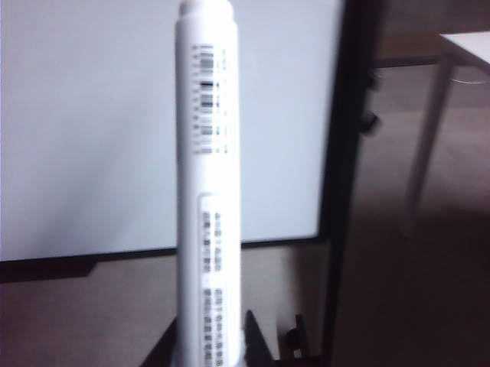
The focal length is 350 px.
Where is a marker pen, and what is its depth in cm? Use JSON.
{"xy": [207, 191], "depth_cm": 7.5}
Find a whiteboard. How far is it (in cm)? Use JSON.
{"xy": [92, 137], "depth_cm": 38.7}
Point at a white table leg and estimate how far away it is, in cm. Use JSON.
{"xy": [429, 130], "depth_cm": 120.8}
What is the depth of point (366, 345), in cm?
108.5
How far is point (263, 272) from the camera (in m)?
1.346
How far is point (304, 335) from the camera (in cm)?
109.4
